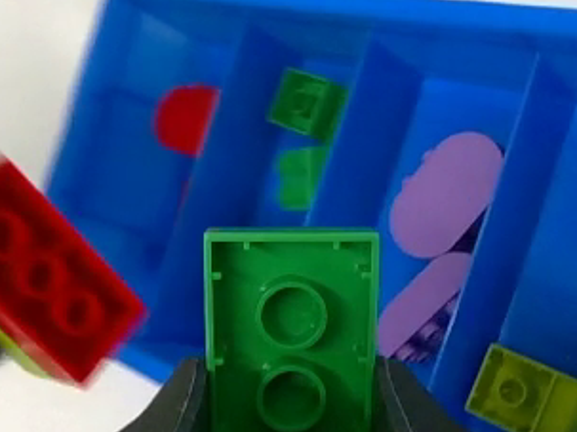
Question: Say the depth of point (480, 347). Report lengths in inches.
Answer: Looks like 12.9 in.

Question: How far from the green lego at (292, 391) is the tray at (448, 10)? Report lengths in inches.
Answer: Estimated: 8.6 in.

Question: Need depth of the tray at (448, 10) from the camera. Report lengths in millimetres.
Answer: I'd estimate 305 mm.

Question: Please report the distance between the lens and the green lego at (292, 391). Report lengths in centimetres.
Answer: Somewhere near 13.0 cm.

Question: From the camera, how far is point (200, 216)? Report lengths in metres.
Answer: Roughly 0.410 m from the viewpoint.

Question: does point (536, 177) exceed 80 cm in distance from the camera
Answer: No

